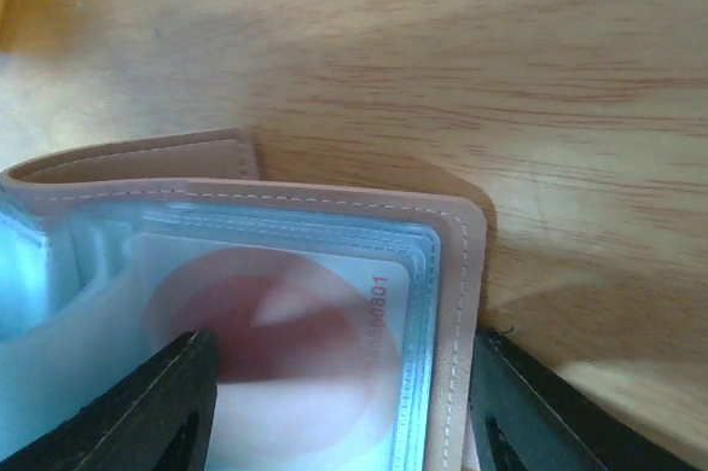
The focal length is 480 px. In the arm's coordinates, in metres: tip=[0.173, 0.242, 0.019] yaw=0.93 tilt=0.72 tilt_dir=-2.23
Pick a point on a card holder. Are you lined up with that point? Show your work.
Card holder: at (170, 249)
Spot straight below the gripper: (344, 356)
Offset right in the image ≈ -0.027 m
Offset up in the image ≈ 0.023 m
Image right, in the arm's axes = (cos(yaw), sin(yaw)) = (cos(0.93), sin(0.93)) = (0.598, 0.802)
Image up, in the arm's axes = (-sin(yaw), cos(yaw)) = (-0.802, 0.598)
Move = offset right × image right + offset up × image up = -0.027 × (0.598, 0.802) + 0.023 × (-0.802, 0.598) = (-0.035, -0.008) m
Target = tip + move = (0.173, 0.242) + (-0.035, -0.008) = (0.138, 0.234) m
Distance to move = √((-0.035)² + (-0.008)²) = 0.036 m
Lined up (within 0.02 m)? 0.036 ≥ 0.02, so no
